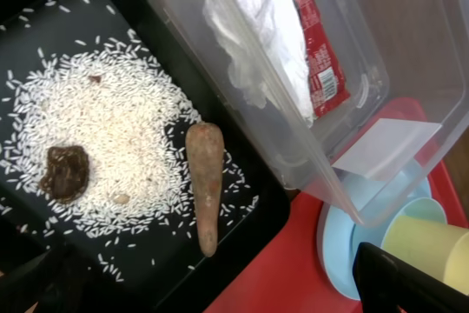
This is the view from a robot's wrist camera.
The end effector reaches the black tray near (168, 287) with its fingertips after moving five centimetres left, fifteen centimetres down and eleven centimetres forward.
